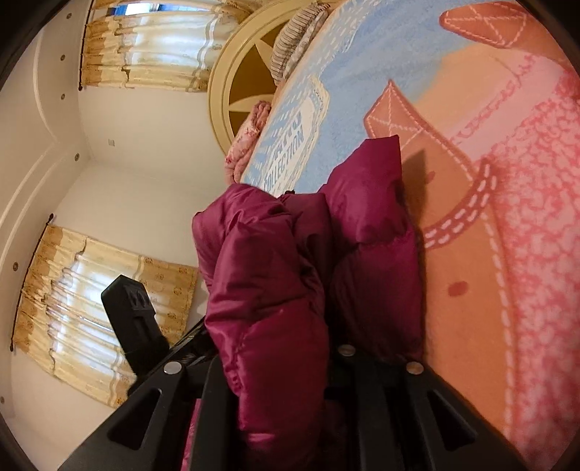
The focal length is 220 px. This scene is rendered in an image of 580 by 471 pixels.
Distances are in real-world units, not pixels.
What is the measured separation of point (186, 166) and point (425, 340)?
249.0 cm

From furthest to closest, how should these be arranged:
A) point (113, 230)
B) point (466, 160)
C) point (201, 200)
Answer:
point (201, 200) > point (113, 230) > point (466, 160)

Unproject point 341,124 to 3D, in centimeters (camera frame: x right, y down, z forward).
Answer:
(5.2, -11.4, 20.6)

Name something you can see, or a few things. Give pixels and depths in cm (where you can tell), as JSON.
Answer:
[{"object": "blanket", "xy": [508, 253]}, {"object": "jacket", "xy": [290, 274], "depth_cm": 7.8}]

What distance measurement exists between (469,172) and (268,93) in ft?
5.750

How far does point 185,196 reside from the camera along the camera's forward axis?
89.03 inches

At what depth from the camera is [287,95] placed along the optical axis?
0.730 metres

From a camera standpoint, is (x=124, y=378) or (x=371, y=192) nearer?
(x=371, y=192)

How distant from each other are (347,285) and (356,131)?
5.46 inches

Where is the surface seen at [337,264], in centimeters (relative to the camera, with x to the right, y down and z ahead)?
(2.2, 1.3, 9.9)

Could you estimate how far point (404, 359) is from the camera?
0.071 meters

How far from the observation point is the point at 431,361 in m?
0.062

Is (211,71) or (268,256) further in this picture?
(211,71)

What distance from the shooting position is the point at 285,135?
464 millimetres

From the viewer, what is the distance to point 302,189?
0.258 meters

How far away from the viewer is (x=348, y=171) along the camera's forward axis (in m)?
0.107

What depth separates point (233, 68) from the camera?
4.155 ft

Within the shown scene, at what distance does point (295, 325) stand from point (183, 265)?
209.4cm
